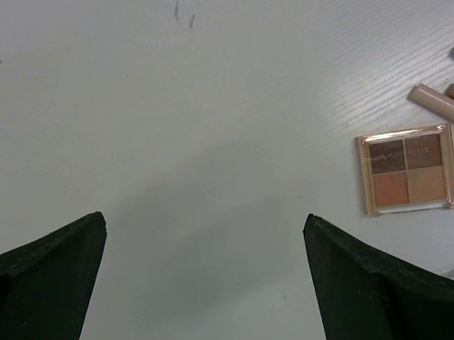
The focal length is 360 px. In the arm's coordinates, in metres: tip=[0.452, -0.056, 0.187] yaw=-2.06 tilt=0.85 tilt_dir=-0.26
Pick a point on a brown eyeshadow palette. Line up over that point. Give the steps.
Brown eyeshadow palette: at (409, 174)
Where the gripper would land: (261, 187)
Error right in the picture ≈ 0.118 m
Error up in the picture ≈ 0.012 m
Picture right, in the arm's axes = (cos(yaw), sin(yaw)) = (cos(-2.06), sin(-2.06)) = (-0.470, -0.883)
Picture up, in the arm's axes = (-sin(yaw), cos(yaw)) = (0.883, -0.470)
Move = error right × picture right + error up × picture up = 0.118 × (-0.470, -0.883) + 0.012 × (0.883, -0.470) = (-0.045, -0.110) m
Target = tip + move = (0.452, -0.056) + (-0.045, -0.110) = (0.407, -0.166) m
Length of the move = √((-0.045)² + (-0.110)²) = 0.119 m
Lined up already (within 0.02 m)? 0.119 ≥ 0.02, so no
